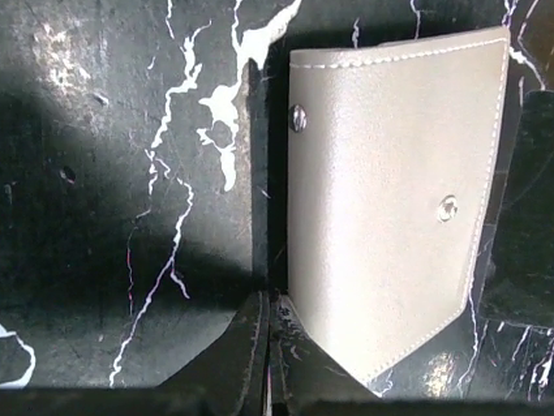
Prompt: How far from the camera would you say the spot at (499, 235) is? Write numbers in words.
Response: one hundred eighty-eight millimetres

Prompt: How far is the spot at (65, 300) from where the picture was taken? Write numbers in words.
Response: one hundred nineteen millimetres

Prompt: Depth of the spot at (189, 337) from the viewer? Write numbers in words.
Response: one hundred forty-three millimetres

Prompt: how far between the spot at (189, 337) and the spot at (119, 277)
Write numbers in words.
Response: thirty millimetres

Prompt: Less than 200 millimetres from the camera: is that where the spot at (72, 288) is?
Response: yes

Prompt: Could you estimate how far the spot at (485, 18) is from the camera? Write numbers in words.
Response: one hundred sixty-five millimetres

